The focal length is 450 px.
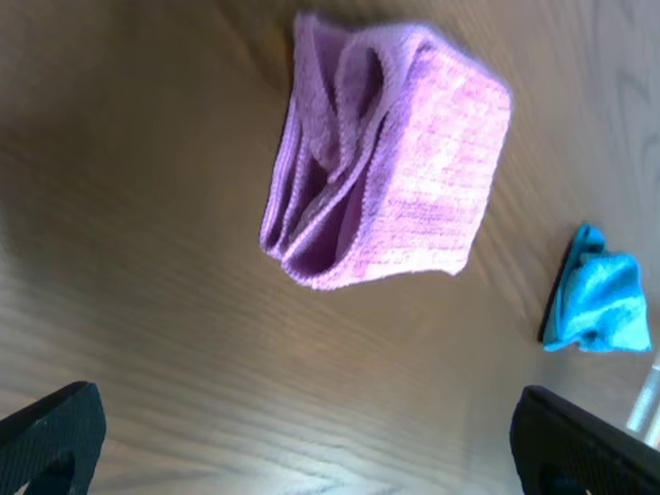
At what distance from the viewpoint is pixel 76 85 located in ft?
0.481

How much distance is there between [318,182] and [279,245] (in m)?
0.034

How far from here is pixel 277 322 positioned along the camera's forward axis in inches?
9.27

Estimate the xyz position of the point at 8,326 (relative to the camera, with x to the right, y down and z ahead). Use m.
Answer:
(-0.115, 0.028, 0.152)

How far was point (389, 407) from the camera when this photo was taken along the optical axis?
329 mm

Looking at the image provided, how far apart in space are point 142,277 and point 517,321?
14.36 inches

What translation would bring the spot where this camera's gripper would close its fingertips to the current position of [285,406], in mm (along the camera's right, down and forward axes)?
(-20, 58, 162)

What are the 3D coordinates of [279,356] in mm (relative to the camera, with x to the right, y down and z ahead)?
(-28, 60, 243)

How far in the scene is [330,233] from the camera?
0.195 meters

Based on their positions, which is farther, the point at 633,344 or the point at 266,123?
the point at 633,344

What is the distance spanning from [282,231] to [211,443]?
117 millimetres

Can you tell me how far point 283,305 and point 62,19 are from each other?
0.156 m

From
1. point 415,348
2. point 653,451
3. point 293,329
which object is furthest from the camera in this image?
point 415,348

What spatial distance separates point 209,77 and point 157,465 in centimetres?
18.0

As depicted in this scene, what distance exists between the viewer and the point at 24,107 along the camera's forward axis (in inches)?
5.45

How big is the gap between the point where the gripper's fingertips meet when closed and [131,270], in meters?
0.113

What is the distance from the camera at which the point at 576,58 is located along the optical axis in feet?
1.218

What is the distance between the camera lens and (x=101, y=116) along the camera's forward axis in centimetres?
15.4

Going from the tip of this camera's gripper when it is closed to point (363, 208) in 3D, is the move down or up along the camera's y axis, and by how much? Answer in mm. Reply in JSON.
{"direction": "up", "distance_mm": 50}

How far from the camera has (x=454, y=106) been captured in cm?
20.7

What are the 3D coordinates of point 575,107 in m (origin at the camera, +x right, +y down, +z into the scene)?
(0.210, -0.120, 0.394)

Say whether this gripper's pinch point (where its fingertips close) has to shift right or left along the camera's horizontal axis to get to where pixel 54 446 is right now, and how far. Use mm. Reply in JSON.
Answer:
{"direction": "left", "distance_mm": 42}

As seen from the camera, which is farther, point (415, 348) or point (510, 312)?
point (510, 312)

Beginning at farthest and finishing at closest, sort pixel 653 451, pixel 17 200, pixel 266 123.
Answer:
1. pixel 266 123
2. pixel 17 200
3. pixel 653 451

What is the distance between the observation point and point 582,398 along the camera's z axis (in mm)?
656

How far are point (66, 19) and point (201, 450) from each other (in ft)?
0.652

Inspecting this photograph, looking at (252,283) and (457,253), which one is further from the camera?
(457,253)
